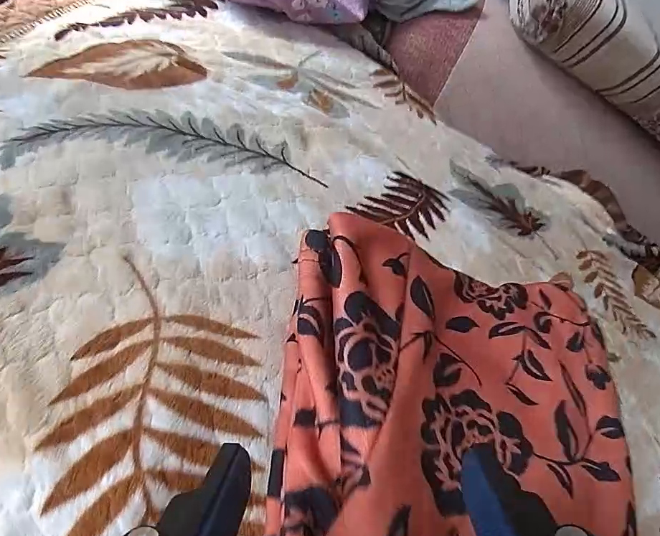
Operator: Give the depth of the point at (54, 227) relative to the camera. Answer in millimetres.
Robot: The camera is 215 millimetres from the point at (54, 227).
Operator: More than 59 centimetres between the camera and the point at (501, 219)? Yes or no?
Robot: No
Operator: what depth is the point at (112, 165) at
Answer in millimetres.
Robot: It's about 265 millimetres away.
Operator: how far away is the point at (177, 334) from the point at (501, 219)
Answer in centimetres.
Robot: Roughly 36.3 centimetres.
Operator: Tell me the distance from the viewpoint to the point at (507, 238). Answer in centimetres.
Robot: Roughly 41.4 centimetres from the viewpoint.
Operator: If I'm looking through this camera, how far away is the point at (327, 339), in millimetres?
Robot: The point at (327, 339) sits about 186 millimetres away.
